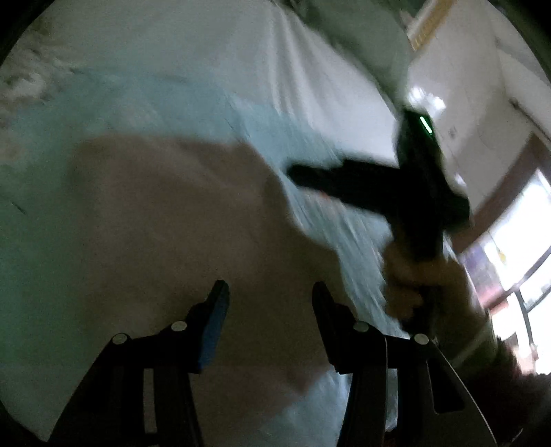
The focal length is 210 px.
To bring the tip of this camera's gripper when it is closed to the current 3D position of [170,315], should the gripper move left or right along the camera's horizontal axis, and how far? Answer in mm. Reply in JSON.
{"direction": "left", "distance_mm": 75}

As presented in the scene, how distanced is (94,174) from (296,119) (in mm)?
527

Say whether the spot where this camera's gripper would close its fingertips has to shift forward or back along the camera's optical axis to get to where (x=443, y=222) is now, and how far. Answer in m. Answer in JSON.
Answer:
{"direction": "back", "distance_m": 0.031}

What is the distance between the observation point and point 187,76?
0.370 metres

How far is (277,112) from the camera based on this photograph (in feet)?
1.688

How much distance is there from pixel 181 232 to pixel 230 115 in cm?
33.8

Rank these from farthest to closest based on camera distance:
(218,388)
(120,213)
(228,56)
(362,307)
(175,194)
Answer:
(228,56) > (362,307) > (175,194) > (120,213) > (218,388)

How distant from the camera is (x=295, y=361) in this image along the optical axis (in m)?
0.165

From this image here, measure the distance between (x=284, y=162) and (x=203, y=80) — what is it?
284mm

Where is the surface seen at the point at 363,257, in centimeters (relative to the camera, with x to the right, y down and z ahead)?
(15.3, 4.8, 33.2)

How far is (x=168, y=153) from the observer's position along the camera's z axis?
229 mm

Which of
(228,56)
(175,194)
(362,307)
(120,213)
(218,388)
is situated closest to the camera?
(218,388)

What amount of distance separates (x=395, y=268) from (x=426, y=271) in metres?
0.024

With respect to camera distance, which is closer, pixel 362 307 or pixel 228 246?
pixel 228 246

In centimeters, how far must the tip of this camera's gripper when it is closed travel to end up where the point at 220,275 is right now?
6.5

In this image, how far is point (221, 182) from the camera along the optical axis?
0.794 ft

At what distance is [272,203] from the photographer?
0.849 feet

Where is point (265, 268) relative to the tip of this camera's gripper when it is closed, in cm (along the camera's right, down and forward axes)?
(-0.7, 0.3, 7.5)

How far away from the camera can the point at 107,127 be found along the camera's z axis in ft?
0.777

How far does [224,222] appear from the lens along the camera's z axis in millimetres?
213

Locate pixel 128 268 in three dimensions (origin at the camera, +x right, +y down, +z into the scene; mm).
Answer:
(-110, 30, 135)

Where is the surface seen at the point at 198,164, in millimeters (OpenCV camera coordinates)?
(-89, -78, 239)

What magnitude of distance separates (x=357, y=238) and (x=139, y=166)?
345mm

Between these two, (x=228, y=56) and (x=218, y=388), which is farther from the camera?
(x=228, y=56)

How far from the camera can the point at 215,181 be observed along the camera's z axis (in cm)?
23.8

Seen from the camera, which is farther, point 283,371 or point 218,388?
point 283,371

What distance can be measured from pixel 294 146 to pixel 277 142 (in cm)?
4.6
